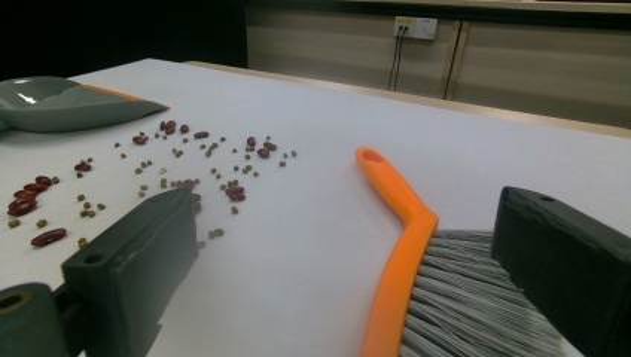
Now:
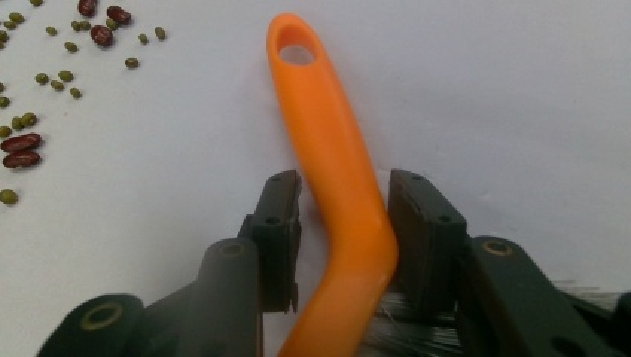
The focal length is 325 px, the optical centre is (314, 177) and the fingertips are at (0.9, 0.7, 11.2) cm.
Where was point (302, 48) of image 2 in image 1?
[373, 159]
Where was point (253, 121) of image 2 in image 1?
[353, 187]
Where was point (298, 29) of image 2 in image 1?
[372, 149]
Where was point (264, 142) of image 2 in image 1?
[361, 194]
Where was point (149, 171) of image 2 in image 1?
[304, 203]
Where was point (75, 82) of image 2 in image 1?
[253, 170]
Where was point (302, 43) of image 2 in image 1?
[373, 157]
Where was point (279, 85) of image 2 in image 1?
[366, 170]
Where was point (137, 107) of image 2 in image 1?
[290, 181]
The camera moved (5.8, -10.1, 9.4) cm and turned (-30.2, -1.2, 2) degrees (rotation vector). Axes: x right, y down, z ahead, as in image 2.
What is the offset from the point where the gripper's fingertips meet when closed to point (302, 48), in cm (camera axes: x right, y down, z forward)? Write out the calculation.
In image 1: (373, 159)
Lens distortion: small
With the camera's turn undone = (373, 159) rotated by (30.2, 1.2, -2) degrees = (388, -41)
Disparity in y = -41 - 48 = -89 px
Pixels from centre = -41 - 177 = -218 px
Depth = (focal length · move down - pixels from centre · move ahead) / disparity = (325 · (-10.1) - (-218) · 9.4) / (-89) = (-3282.5 - (-2049.2)) / (-89) = -1233.3 / (-89) = 13.9 cm
Right of the camera = (x - centre x) · depth / focal length = (302 - 314) · 13.9 / 325 = -0.5 cm
Down from the camera = (y - centre y) · depth / focal length = (48 - 177) · 13.9 / 325 = -5.5 cm
Offset = (right, down, depth) - fingertips = (-0.5, -5.5, 13.9) - (0.9, 0.7, 11.2) = (-1.4, -6.2, 2.7) cm
Between the fingers? no
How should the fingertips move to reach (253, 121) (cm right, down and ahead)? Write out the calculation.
In image 1: (353, 187)
Lens distortion: small
With the camera's turn undone = (353, 187) rotated by (30.2, 1.2, -2) degrees = (363, -1)
Disparity in y = -1 - 121 = -122 px
Pixels from centre = -1 - 177 = -178 px
Depth = (focal length · move down - pixels from centre · move ahead) / disparity = (325 · (-10.1) - (-178) · 9.4) / (-122) = (-3282.5 - (-1673.2)) / (-122) = -1609.3 / (-122) = 13.2 cm
Right of the camera = (x - centre x) · depth / focal length = (253 - 314) · 13.2 / 325 = -2.5 cm
Down from the camera = (y - centre y) · depth / focal length = (121 - 177) · 13.2 / 325 = -2.3 cm
Offset = (right, down, depth) - fingertips = (-2.5, -2.3, 13.2) - (0.9, 0.7, 11.2) = (-3.4, -3.0, 2.0) cm
Between the fingers? no
